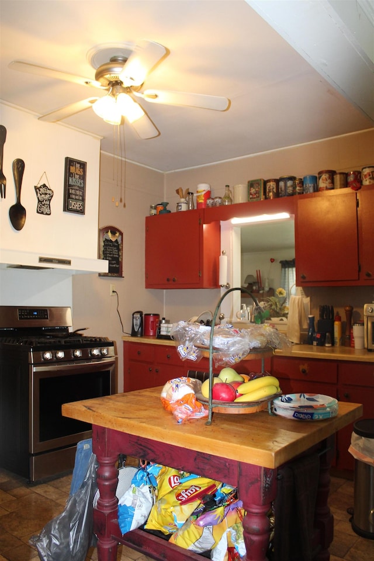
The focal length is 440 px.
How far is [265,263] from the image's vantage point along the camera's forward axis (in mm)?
3998

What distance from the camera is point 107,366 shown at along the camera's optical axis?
337cm

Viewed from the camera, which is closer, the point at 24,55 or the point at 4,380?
the point at 24,55

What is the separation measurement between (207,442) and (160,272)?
122 inches

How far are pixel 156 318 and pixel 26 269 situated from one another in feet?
4.47

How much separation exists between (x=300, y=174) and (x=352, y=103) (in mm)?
924

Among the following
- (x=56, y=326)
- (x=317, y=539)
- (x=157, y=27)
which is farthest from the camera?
(x=56, y=326)

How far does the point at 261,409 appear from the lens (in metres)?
1.51

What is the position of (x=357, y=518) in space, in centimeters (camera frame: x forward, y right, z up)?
(229, 88, -123)

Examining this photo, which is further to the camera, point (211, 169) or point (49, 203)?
point (211, 169)

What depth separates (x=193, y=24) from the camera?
2.18m

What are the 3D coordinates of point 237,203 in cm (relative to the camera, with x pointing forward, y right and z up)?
(400, 46, 70)

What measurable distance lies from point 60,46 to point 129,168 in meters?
1.97

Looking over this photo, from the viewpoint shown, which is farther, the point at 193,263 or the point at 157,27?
the point at 193,263

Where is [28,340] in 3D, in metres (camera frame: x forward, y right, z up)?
(3.02, -1.08, -0.41)

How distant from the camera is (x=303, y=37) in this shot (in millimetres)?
2168

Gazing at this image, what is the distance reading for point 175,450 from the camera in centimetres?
148

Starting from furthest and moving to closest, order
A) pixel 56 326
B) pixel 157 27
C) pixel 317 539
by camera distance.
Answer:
pixel 56 326 → pixel 157 27 → pixel 317 539

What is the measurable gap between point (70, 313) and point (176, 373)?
3.41 feet

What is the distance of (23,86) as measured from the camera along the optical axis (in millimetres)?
2857

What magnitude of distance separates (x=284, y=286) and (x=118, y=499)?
247 centimetres

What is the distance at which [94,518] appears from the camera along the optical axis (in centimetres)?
175

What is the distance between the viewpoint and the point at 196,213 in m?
4.12
